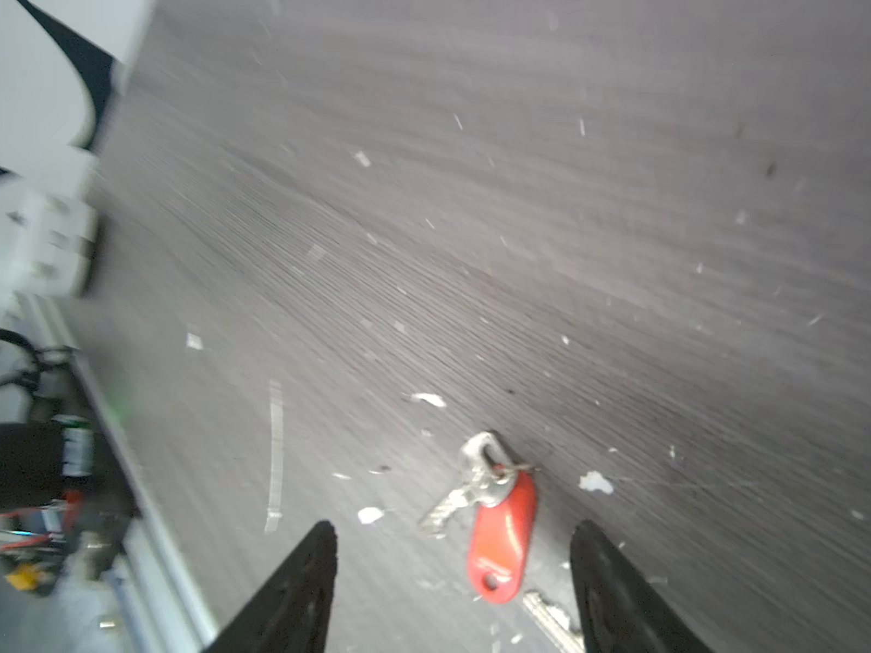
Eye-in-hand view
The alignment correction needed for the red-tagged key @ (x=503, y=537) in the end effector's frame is 0.8 in right and 1.6 in down.
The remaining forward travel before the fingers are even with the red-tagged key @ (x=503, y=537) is 1.2 in.
